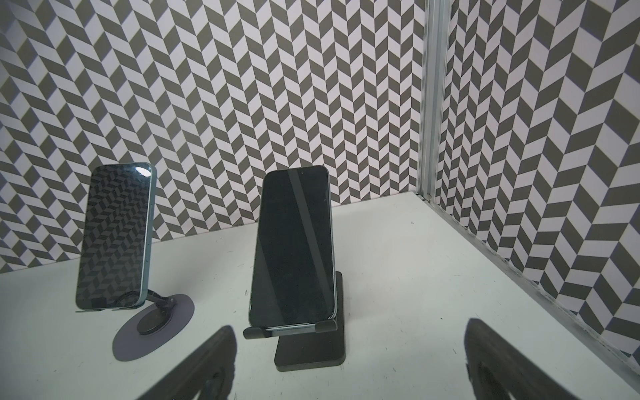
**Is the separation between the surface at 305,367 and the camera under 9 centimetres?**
No.

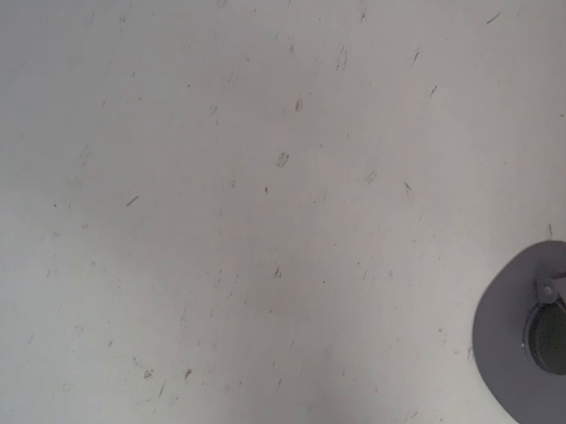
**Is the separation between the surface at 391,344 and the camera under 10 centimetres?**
No.

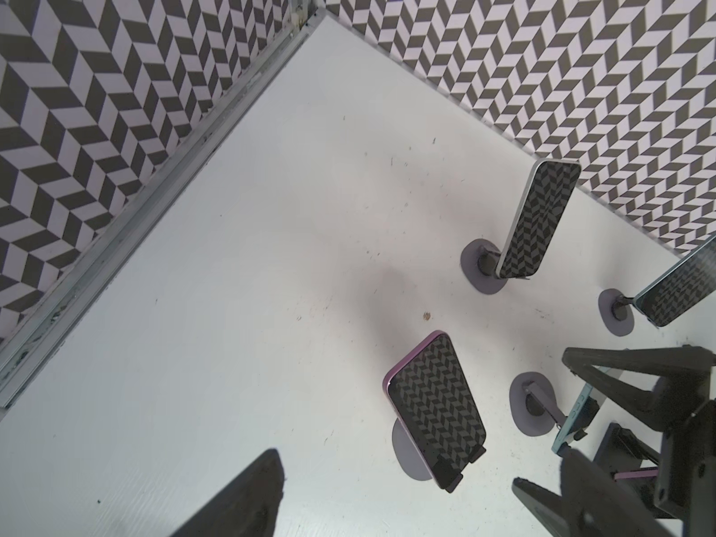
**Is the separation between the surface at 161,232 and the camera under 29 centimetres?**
No.

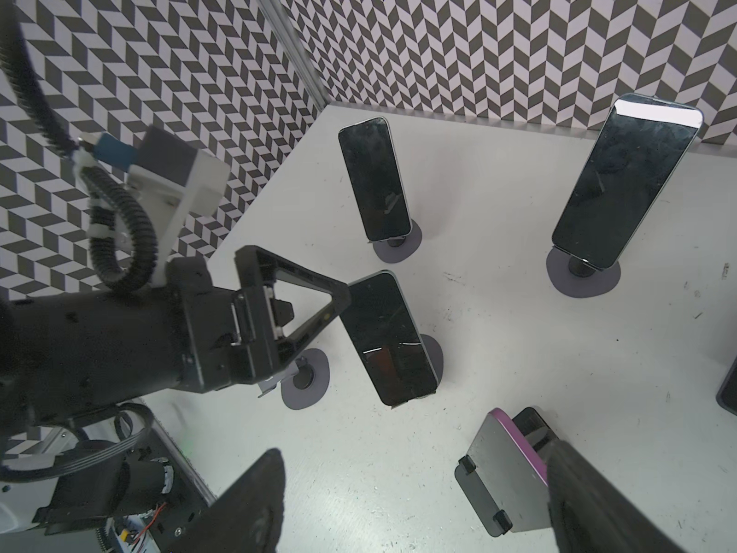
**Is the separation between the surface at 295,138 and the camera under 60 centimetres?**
No.

